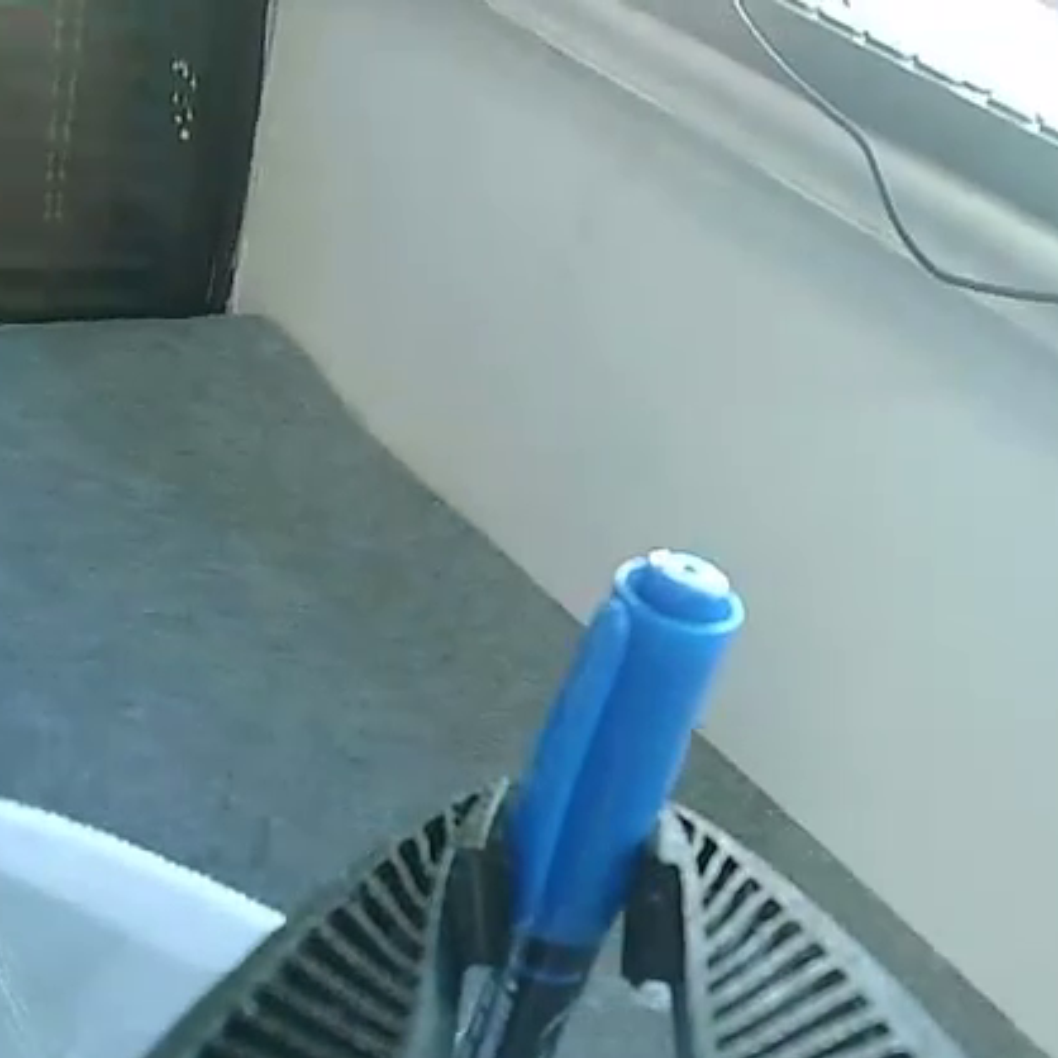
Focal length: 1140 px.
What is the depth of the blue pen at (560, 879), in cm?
12.2
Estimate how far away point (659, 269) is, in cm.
49.2
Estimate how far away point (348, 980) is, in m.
0.096
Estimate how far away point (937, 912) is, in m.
0.488
